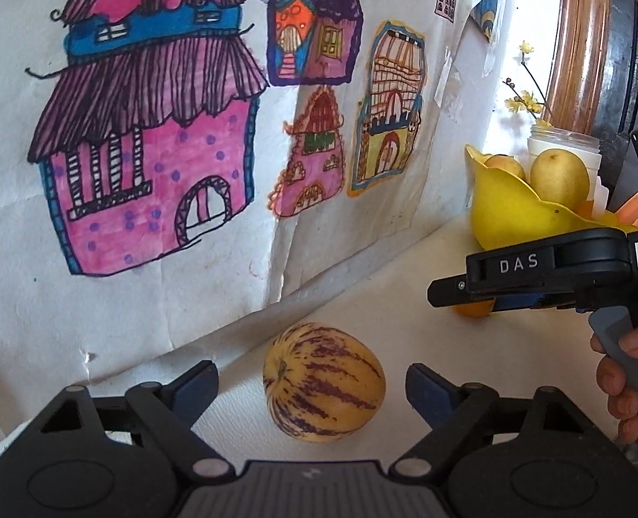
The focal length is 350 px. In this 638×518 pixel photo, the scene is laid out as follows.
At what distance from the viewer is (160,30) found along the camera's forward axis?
0.075 metres

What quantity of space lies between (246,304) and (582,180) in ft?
0.895

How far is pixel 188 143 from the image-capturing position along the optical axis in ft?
0.328

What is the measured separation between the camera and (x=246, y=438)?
0.134 m

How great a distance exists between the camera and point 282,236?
0.151 metres

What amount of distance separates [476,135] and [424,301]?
23.4 cm

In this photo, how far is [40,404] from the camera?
75 mm

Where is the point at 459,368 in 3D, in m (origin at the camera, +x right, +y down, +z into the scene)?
(0.090, 0.068, 0.197)

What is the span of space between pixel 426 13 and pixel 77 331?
24.7 cm

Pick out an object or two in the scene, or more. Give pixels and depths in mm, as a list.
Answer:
- striped yellow-and-purple melon (324, 380): 121 mm

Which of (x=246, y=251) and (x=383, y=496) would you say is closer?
(x=383, y=496)

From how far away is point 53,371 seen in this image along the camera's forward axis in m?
0.080

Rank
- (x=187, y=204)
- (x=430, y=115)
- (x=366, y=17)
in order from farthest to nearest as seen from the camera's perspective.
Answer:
(x=430, y=115) > (x=366, y=17) > (x=187, y=204)

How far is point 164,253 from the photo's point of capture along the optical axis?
0.356 ft

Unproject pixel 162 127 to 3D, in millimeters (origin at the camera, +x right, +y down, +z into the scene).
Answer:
(-47, -40, 91)

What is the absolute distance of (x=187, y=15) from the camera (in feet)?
0.255

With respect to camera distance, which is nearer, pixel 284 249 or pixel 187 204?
pixel 187 204

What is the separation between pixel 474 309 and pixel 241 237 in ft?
0.606
